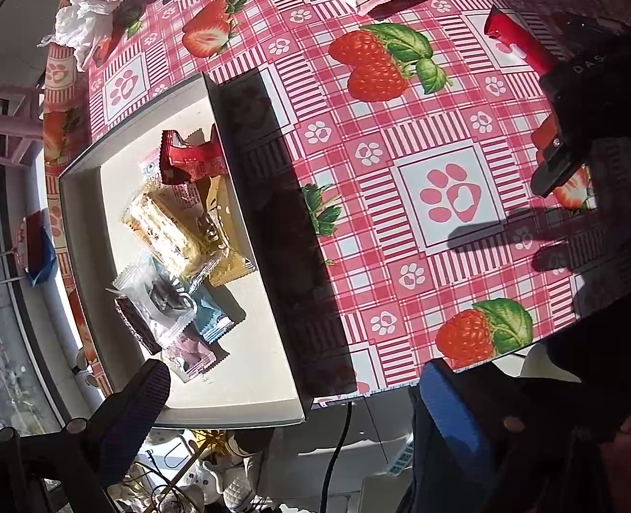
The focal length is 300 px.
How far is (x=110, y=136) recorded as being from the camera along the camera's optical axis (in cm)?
22.4

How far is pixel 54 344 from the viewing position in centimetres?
101.2

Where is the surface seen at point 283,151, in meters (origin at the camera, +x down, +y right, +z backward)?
(-0.082, -0.024, -0.224)

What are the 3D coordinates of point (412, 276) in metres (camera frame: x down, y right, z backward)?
(0.014, 0.071, -0.213)

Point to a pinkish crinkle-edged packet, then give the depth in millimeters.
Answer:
(192,358), 239 millimeters

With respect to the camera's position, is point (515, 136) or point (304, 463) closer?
point (515, 136)

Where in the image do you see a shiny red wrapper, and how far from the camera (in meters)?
(192, 158), 0.196 meters

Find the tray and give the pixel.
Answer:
(252, 411)

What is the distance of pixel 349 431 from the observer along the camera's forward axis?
81.2cm

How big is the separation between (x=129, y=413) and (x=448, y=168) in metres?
0.235

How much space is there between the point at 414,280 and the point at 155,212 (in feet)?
0.672

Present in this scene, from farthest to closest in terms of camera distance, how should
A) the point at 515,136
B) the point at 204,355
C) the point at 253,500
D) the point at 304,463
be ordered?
1. the point at 304,463
2. the point at 253,500
3. the point at 204,355
4. the point at 515,136

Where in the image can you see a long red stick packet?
[520,42]

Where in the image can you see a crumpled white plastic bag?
(80,25)

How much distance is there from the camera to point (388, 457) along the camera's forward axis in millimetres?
793

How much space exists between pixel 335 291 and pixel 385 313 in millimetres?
42

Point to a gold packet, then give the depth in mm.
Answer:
(224, 236), 217 mm

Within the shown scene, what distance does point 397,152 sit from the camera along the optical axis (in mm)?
209

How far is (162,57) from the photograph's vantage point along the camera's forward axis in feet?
0.788

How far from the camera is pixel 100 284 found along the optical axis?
10.36 inches

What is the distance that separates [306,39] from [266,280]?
0.208 meters

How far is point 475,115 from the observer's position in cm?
19.3

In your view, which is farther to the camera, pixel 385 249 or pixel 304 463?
pixel 304 463
